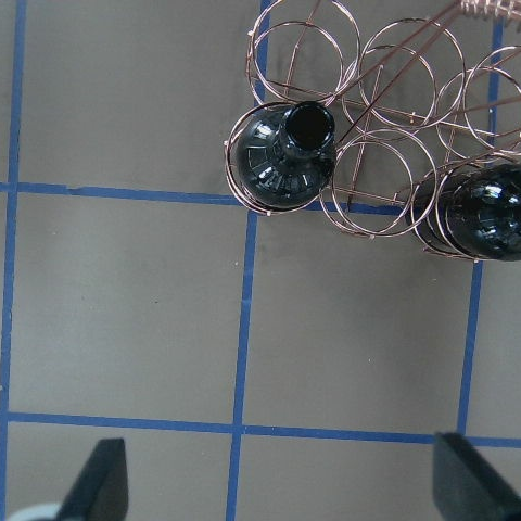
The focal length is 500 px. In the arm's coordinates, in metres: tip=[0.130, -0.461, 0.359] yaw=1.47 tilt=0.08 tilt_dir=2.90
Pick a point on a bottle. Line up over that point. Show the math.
Bottle: pixel (286, 149)
Spot straight below the gripper: (248, 311)
Offset right in the image ≈ 0.015 m
Offset up in the image ≈ 0.117 m
Image right, in the arm's axes = (cos(yaw), sin(yaw)) = (cos(1.47), sin(1.47)) = (0.101, 0.995)
Image up, in the arm's axes = (-sin(yaw), cos(yaw)) = (-0.995, 0.101)
Move = offset right × image right + offset up × image up = 0.015 × (0.101, 0.995) + 0.117 × (-0.995, 0.101) = (-0.115, 0.027) m
Target = tip + move = (0.130, -0.461) + (-0.115, 0.027) = (0.015, -0.434) m
Length of the move = √((-0.115)² + 0.027²) = 0.118 m
Lined up to begin with (within 0.02 m)? 0.118 ≥ 0.02, so no
